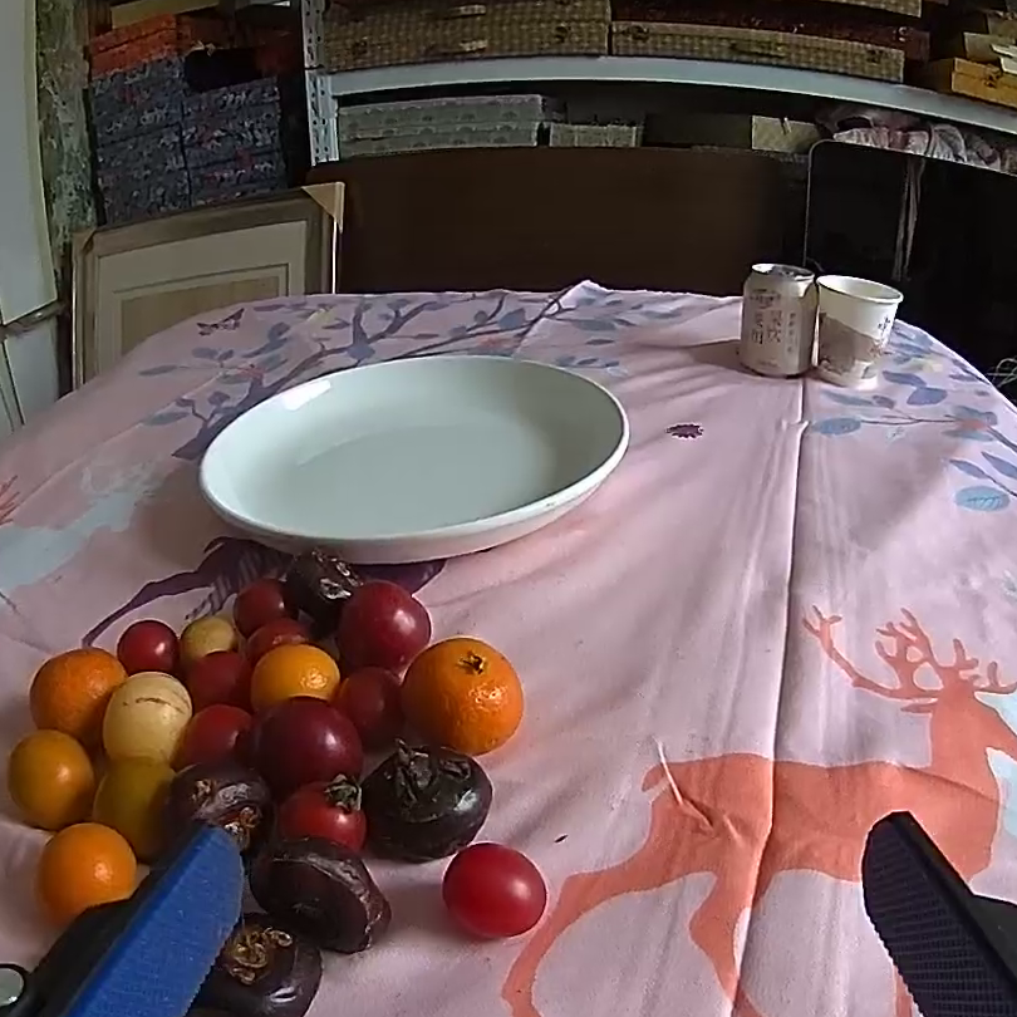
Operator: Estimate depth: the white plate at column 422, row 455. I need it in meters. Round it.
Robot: Around 0.49m
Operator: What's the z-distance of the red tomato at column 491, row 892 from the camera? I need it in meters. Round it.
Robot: Around 0.22m
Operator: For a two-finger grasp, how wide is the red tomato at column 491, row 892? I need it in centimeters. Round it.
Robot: Around 3cm
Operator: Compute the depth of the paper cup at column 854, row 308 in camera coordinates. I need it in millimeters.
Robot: Around 560mm
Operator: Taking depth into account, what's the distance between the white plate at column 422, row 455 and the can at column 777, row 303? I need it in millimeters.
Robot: Around 325mm
